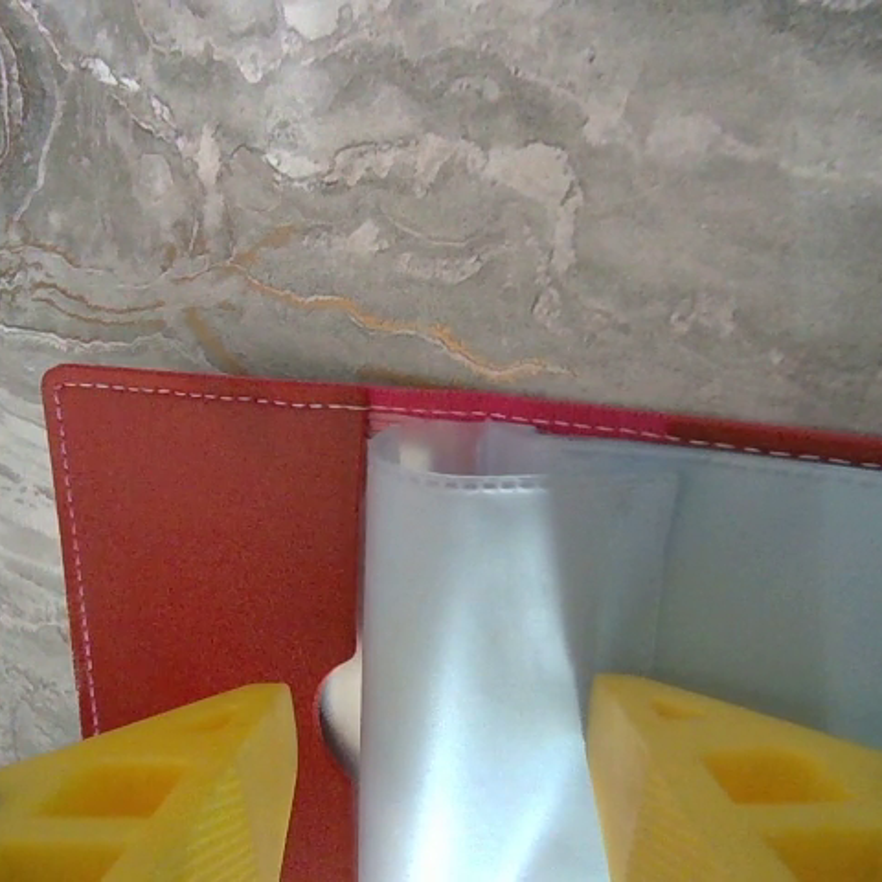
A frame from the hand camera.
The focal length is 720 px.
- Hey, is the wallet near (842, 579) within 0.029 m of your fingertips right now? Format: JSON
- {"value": false}
